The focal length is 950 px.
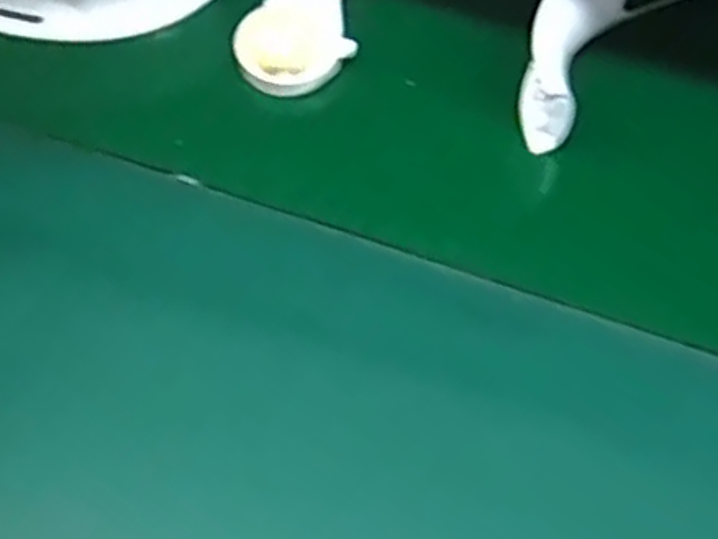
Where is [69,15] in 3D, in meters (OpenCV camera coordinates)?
(-0.135, -0.119, 0.446)

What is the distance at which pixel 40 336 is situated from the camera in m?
0.397

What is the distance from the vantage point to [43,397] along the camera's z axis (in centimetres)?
39.7

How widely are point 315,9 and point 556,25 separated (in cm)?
11.2

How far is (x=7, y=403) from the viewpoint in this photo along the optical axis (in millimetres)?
394

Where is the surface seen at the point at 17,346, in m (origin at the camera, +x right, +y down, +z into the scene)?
(-0.138, 0.031, 0.397)

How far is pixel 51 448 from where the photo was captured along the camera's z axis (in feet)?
1.293

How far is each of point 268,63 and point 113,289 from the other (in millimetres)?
122

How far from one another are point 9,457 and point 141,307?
77 mm

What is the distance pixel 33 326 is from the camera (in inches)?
15.65

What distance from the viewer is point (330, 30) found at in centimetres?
43.3

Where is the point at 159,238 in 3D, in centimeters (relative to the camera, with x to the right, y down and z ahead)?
(-8.2, -1.3, 40.0)

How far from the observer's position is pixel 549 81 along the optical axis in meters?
0.377

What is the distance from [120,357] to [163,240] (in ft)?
0.167

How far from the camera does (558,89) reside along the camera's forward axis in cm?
37.6

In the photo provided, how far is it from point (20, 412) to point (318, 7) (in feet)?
0.708

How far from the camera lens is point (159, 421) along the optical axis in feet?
1.305

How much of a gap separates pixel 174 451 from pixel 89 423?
1.41 inches
